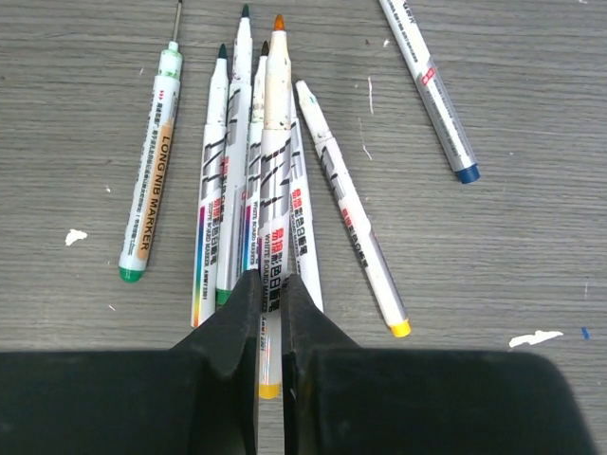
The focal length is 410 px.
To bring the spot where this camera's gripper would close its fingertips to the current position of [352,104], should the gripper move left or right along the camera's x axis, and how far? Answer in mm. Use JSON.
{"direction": "right", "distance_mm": 35}

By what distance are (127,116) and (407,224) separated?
0.140 meters

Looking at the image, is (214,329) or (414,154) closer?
(214,329)

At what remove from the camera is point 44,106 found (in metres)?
0.177

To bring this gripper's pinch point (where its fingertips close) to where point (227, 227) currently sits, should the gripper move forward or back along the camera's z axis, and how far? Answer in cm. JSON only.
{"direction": "forward", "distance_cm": 3.4}

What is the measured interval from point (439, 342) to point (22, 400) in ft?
0.676

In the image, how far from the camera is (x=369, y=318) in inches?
8.04

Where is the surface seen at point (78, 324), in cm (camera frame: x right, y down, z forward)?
(-10.7, 4.6, 18.7)

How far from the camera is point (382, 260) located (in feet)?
0.636

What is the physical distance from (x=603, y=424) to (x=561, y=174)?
0.136 meters

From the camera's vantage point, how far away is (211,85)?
0.589 ft

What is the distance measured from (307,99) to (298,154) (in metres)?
0.025

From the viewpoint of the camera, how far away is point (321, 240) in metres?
0.198

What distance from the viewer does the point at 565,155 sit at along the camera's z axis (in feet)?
0.687

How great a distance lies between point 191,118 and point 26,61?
3.01 inches

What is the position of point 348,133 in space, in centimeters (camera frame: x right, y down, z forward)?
(2.1, -4.4, 19.5)

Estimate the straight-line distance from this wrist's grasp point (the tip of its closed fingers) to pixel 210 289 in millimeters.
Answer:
48

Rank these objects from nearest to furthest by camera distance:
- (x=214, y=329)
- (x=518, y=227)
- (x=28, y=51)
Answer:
(x=214, y=329) → (x=28, y=51) → (x=518, y=227)

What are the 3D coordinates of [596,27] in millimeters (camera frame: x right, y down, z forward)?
(140, -96, 205)

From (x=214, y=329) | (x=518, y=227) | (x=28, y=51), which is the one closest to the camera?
(x=214, y=329)

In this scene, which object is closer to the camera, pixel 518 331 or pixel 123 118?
pixel 123 118

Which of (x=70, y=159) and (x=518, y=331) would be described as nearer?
(x=70, y=159)

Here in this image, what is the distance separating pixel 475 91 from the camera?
0.201 m

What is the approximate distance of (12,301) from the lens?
0.182m

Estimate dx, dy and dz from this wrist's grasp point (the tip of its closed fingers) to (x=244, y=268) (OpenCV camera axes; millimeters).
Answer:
(-15, -1, 37)

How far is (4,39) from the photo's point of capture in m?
0.172

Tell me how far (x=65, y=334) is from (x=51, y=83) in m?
0.116
